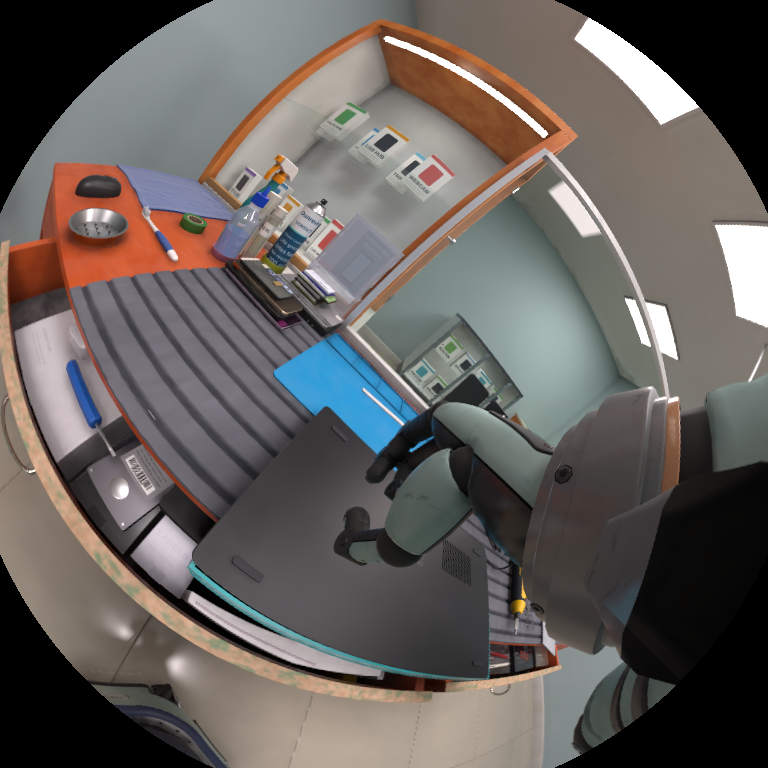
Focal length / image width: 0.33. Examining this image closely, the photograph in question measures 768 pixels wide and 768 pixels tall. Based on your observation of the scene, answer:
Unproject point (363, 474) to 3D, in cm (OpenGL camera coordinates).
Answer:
(-2.3, -10.2, -27.2)

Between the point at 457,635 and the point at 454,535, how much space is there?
0.503 ft

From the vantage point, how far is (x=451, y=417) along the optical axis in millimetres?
96

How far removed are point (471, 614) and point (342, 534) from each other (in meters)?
0.281

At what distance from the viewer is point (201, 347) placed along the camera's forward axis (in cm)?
23.2

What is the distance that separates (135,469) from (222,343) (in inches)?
7.08

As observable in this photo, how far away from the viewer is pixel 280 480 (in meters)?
0.188

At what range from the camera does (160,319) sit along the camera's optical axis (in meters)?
0.201

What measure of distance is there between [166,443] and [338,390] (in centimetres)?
27.0

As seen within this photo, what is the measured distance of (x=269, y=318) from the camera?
0.370 m

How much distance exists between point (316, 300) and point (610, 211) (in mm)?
2279

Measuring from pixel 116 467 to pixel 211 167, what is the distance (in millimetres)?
905

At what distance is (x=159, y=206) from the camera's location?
0.279 m

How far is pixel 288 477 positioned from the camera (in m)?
0.196

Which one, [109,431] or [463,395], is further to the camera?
[463,395]

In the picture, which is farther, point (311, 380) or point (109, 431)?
point (311, 380)

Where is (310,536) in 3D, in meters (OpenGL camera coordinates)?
(-0.059, -0.122, -0.171)

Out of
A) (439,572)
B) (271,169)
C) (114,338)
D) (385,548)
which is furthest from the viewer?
(271,169)

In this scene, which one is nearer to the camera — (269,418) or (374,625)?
(374,625)

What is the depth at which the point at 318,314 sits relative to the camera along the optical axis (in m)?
0.468

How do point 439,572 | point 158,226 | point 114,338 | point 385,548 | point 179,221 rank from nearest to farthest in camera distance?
1. point 385,548
2. point 114,338
3. point 439,572
4. point 158,226
5. point 179,221

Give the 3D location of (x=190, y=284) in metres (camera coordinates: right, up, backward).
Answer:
(-0.274, 0.141, -0.266)

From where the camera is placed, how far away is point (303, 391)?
0.326 m
